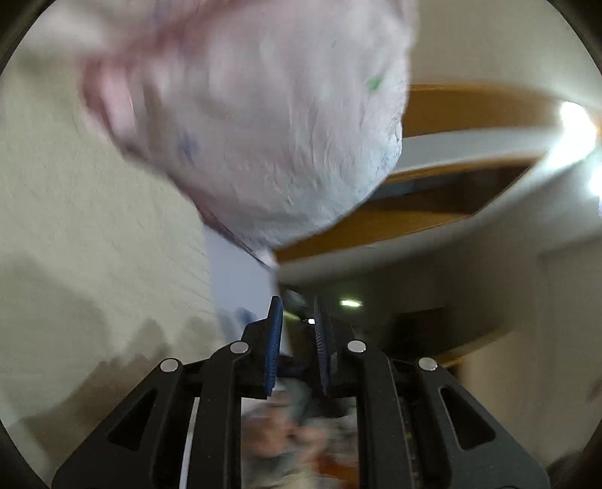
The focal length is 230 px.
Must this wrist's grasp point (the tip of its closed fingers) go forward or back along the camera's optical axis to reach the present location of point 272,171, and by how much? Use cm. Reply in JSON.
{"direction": "forward", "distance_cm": 9.9}

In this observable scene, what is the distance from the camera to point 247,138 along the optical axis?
0.597ft

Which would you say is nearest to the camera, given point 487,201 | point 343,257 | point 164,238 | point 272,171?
point 164,238

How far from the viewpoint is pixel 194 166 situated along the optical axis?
18.3 cm

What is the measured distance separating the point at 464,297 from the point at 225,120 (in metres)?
2.449

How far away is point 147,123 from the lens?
130 mm

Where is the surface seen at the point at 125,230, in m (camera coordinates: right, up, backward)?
(-0.143, 0.012, -0.148)

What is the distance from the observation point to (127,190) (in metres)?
0.156

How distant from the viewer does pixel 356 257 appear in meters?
1.722

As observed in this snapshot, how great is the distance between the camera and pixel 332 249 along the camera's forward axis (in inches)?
61.07

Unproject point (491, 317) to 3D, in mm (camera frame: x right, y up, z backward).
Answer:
(1863, -707, -1607)

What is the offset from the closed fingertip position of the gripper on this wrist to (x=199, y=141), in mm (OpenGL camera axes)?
(-83, 120, -33)

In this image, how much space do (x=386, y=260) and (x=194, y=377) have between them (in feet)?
6.583

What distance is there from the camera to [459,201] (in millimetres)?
1301

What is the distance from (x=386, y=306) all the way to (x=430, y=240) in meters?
0.994

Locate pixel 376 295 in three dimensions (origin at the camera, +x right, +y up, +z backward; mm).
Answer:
(813, -541, -2374)

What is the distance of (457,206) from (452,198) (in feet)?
0.216

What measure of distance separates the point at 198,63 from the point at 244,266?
0.345 m

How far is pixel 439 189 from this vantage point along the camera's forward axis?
4.525ft

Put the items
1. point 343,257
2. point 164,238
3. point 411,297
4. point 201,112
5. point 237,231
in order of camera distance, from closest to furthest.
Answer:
point 201,112, point 164,238, point 237,231, point 343,257, point 411,297

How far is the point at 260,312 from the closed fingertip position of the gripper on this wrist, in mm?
325

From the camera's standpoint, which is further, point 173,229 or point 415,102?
point 415,102

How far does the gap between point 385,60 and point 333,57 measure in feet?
0.242

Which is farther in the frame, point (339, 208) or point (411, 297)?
point (411, 297)

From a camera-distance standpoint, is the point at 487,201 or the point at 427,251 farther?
the point at 427,251

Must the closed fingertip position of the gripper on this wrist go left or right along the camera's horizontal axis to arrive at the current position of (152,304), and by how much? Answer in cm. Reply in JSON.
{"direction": "left", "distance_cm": 12.5}

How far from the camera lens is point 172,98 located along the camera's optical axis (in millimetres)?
124
